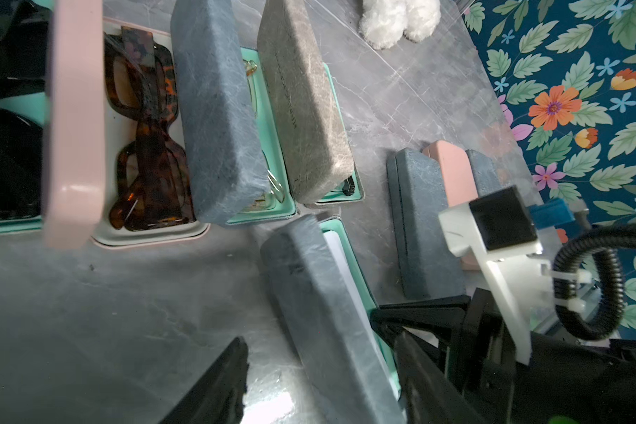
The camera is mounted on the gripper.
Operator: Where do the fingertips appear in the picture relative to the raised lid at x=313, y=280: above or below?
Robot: below
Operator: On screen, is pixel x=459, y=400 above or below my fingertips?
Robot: below
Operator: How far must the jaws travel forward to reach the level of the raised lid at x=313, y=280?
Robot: 45 mm
